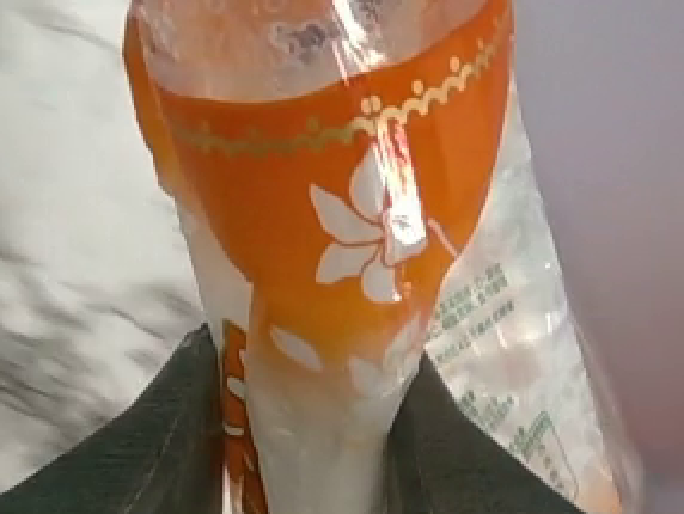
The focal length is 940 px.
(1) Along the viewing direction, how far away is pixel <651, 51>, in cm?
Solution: Around 56.3 centimeters.
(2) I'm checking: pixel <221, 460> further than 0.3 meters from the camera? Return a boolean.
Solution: False
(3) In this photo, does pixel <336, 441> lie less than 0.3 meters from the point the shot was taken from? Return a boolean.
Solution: True
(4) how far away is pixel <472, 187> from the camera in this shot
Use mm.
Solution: Around 97 millimeters.
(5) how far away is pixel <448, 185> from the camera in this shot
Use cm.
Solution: Around 9.3 centimeters.
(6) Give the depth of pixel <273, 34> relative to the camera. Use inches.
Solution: Around 3.3 inches.
